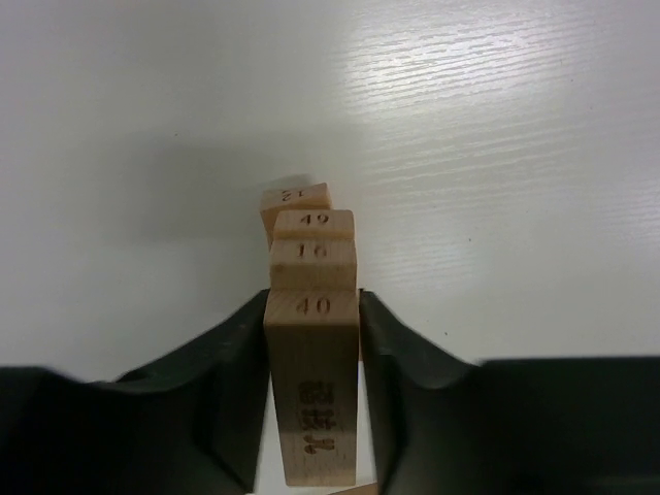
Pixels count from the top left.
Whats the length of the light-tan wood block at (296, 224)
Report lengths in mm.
About 24 mm
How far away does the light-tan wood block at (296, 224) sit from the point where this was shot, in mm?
About 126 mm
